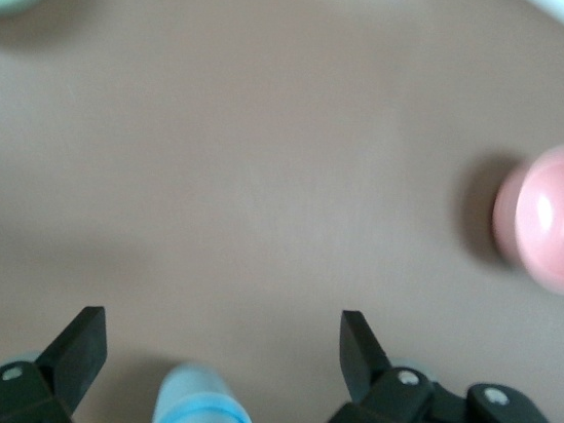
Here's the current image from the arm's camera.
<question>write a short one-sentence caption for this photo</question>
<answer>A robot gripper hovers over a plain surface with a few pastel objects around the edges.</answer>
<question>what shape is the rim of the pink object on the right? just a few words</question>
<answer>round, like a circle</answer>
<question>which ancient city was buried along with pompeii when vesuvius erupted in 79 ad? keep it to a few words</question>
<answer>herculaneum</answer>
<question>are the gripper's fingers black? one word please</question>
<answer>yes</answer>
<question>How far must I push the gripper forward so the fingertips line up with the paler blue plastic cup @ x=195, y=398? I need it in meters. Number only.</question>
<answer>0.100</answer>
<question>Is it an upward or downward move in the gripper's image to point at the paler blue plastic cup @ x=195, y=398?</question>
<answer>down</answer>
